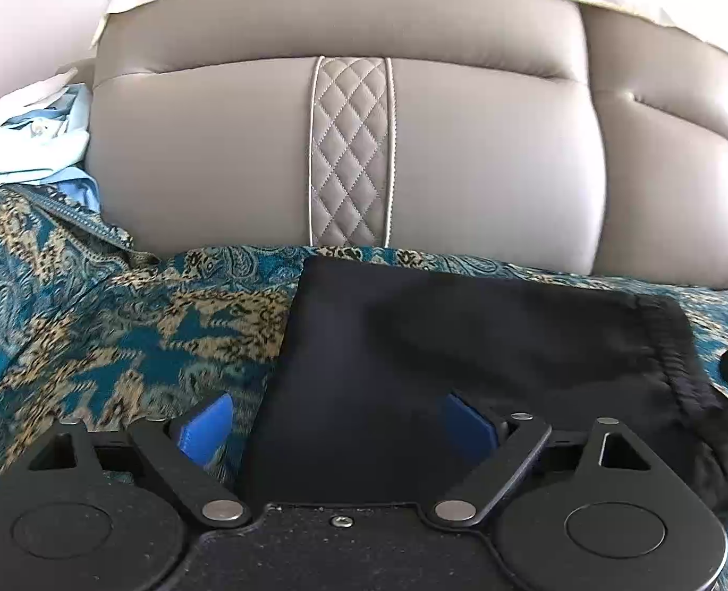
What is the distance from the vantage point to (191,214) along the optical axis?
418mm

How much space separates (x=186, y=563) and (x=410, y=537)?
35mm

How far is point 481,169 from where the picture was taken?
0.411 meters

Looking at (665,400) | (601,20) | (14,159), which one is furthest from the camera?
(601,20)

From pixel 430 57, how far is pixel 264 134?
0.718 ft

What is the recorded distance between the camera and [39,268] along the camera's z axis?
310 mm

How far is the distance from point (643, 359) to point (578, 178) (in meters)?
0.281

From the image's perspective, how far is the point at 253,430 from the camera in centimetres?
19.1

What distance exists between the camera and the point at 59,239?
13.71 inches

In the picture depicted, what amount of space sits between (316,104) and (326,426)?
0.335 metres

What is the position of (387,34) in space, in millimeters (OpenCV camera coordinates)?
(31, -307, 396)

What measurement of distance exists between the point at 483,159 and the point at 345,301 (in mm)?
252

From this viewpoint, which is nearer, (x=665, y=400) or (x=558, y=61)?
(x=665, y=400)

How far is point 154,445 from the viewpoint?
78 mm

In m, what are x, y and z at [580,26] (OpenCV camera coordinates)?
(0.314, -0.383, 0.408)

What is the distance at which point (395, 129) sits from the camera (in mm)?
394

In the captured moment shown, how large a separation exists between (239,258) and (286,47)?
260 mm

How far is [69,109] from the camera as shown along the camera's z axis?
437mm

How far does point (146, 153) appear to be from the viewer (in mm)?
404

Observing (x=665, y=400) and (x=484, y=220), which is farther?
(x=484, y=220)

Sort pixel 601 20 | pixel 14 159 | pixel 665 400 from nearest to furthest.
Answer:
1. pixel 665 400
2. pixel 14 159
3. pixel 601 20

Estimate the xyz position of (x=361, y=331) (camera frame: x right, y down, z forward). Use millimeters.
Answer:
(-2, 23, 254)

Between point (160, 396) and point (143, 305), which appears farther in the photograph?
point (143, 305)
